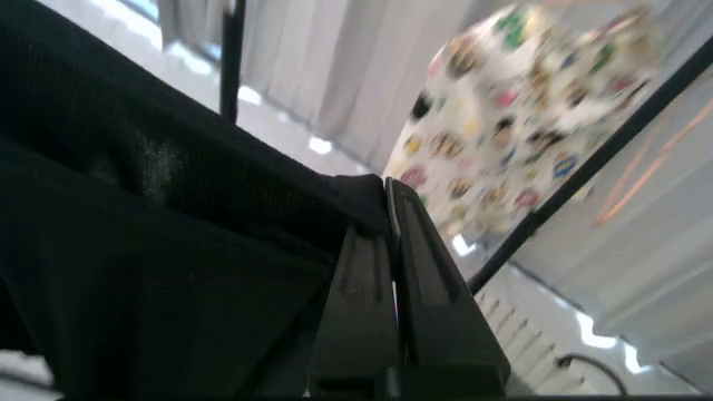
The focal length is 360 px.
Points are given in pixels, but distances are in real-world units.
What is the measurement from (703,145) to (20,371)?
187.1 cm

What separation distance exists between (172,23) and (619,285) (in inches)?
90.64

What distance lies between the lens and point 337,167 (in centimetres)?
165.1

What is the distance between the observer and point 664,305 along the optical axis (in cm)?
129.9

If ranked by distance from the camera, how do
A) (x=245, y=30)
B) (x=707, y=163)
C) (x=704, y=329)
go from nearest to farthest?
(x=707, y=163), (x=704, y=329), (x=245, y=30)

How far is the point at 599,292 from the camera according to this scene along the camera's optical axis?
1.42 m

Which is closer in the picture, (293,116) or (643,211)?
(643,211)

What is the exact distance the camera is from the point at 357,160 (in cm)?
172.7

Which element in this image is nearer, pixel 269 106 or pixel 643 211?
pixel 643 211

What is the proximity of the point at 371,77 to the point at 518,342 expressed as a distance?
1.11 m

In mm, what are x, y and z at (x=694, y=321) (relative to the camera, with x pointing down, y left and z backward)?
(435, -1219, -1257)

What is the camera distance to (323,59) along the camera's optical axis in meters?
1.54

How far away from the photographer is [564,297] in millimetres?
1513

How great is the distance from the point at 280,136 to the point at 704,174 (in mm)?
1546

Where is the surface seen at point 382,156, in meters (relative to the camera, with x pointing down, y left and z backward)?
(-0.199, -0.136, -1.659)

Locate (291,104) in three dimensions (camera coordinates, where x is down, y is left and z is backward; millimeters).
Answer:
(-471, 303, -1771)

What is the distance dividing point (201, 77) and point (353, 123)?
83.1cm

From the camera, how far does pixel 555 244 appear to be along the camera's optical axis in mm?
1413

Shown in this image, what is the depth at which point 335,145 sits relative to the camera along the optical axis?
175.0 cm

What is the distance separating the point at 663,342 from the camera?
4.442ft

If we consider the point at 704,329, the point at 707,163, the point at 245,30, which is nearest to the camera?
the point at 707,163

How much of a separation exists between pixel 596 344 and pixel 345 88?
58.24 inches

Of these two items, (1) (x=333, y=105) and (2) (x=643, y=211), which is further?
(1) (x=333, y=105)
